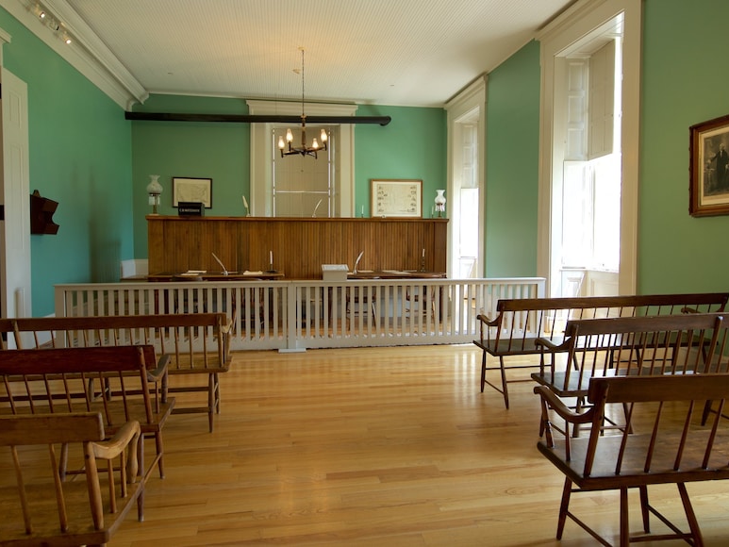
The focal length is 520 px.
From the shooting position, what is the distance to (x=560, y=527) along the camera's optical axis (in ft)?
6.91

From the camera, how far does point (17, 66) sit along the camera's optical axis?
5715mm

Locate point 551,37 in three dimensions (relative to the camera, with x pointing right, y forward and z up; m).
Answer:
(2.43, 6.71, 3.07)

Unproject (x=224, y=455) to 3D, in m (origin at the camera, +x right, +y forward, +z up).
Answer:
(-0.80, 3.03, -1.05)

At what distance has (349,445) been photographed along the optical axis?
3.13m

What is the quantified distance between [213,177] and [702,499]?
31.5ft

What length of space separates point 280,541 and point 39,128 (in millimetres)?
6011

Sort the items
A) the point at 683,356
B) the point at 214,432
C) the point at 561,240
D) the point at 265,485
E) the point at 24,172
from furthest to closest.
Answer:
1. the point at 561,240
2. the point at 24,172
3. the point at 683,356
4. the point at 214,432
5. the point at 265,485

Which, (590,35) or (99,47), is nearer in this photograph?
(590,35)

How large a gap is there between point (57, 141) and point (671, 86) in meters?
7.04

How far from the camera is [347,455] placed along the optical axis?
2994mm

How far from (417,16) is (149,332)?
16.3 feet

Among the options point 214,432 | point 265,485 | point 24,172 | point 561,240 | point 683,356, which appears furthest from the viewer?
point 561,240

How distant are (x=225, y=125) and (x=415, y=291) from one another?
5924mm

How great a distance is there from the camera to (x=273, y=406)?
12.8 ft

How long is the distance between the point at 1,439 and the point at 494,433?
270cm

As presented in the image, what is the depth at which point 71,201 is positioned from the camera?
723 centimetres

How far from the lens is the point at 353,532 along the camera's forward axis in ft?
7.21

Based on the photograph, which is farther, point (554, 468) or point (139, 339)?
point (139, 339)

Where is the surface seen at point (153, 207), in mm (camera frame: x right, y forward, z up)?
(-3548, 8871, 1100)

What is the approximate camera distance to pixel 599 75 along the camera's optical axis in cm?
650

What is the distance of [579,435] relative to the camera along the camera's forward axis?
3359 millimetres

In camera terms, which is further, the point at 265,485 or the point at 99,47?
the point at 99,47
